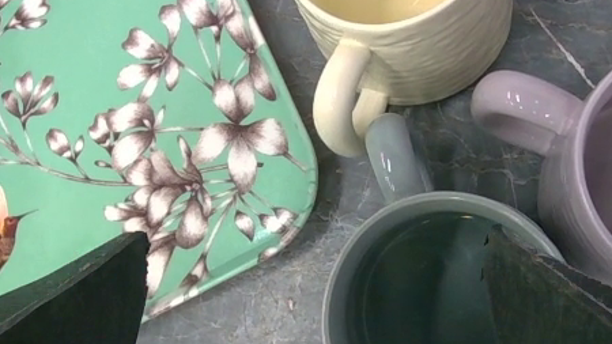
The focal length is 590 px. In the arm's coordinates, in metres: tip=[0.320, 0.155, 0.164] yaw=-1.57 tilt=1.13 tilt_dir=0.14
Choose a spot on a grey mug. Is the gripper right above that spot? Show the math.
Grey mug: at (410, 331)
Going straight down, the gripper lands at: (400, 276)
Error right in the picture ≈ 0.002 m
Error up in the picture ≈ -0.026 m
Picture right, in the arm's axes = (cos(yaw), sin(yaw)) = (cos(-1.57), sin(-1.57)) = (0.001, -1.000)
Picture up, in the arm's axes = (-sin(yaw), cos(yaw)) = (1.000, 0.001)
Move = error right × picture right + error up × picture up = 0.002 × (0.001, -1.000) + (-0.026) × (1.000, 0.001) = (-0.026, -0.002) m
Target = tip + move = (0.320, 0.155) + (-0.026, -0.002) = (0.294, 0.153) m
Length of the move = √((-0.026)² + (-0.002)²) = 0.026 m
Lined up (within 0.02 m)? 0.026 ≥ 0.02, so no
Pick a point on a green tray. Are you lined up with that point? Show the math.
Green tray: at (93, 101)
Going straight down, the gripper lands at: (400, 276)
Error right in the picture ≈ -0.187 m
Error up in the picture ≈ 0.110 m
Picture right, in the arm's axes = (cos(yaw), sin(yaw)) = (cos(-1.57), sin(-1.57)) = (0.001, -1.000)
Picture up, in the arm's axes = (-sin(yaw), cos(yaw)) = (1.000, 0.001)
Move = error right × picture right + error up × picture up = -0.187 × (0.001, -1.000) + 0.110 × (1.000, 0.001) = (0.110, 0.187) m
Target = tip + move = (0.320, 0.155) + (0.110, 0.187) = (0.430, 0.342) m
Length of the move = √(0.110² + 0.187²) = 0.217 m
Lined up (within 0.02 m)? 0.217 ≥ 0.02, so no
